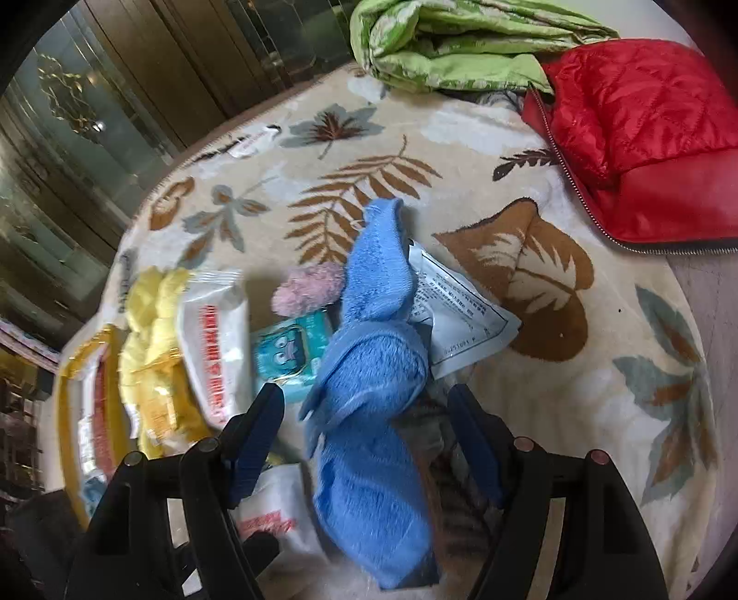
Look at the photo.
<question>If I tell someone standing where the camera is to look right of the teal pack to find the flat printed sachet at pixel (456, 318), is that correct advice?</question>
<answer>yes</answer>
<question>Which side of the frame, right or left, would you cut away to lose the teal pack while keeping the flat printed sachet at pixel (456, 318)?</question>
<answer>left</answer>
